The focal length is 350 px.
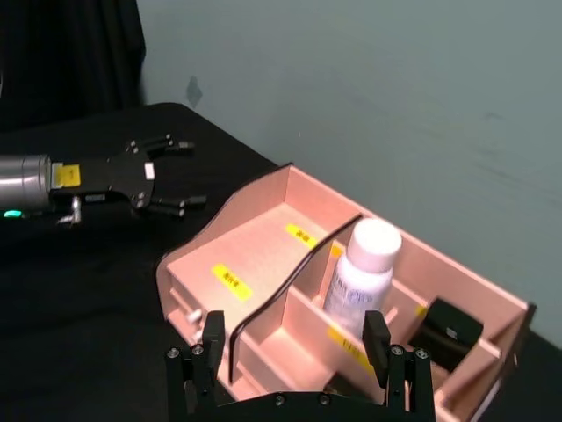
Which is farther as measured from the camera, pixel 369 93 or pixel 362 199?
pixel 362 199

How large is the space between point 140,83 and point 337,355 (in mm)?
981

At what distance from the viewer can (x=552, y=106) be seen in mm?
345

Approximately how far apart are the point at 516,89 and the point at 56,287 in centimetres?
56.0

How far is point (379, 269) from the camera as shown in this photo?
24.7 centimetres

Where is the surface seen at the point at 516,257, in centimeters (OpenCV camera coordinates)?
(29.5, 5.7, 42.5)

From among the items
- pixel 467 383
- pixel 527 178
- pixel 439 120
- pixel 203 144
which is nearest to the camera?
pixel 467 383

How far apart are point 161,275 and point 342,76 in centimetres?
37.5

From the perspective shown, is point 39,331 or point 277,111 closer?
point 39,331

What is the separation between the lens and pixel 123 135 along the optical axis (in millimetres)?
707

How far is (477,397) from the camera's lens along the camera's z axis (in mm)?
237

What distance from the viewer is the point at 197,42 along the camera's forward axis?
0.73 metres

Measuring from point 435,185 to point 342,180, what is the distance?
0.16 m

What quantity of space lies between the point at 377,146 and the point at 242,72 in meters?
0.32

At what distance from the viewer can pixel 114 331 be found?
1.215 ft

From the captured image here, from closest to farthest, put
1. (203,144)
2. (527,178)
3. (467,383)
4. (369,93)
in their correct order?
(467,383)
(527,178)
(369,93)
(203,144)

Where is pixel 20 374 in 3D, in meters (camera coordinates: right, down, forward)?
(-0.247, 0.156, 0.328)

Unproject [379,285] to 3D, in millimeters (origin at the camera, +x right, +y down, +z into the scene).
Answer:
(74, 54, 254)

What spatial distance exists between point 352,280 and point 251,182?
6.65 inches

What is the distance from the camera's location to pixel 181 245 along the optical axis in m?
0.35

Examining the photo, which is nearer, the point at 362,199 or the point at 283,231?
the point at 283,231

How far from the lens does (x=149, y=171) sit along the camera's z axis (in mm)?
373

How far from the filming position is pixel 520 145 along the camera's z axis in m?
0.38
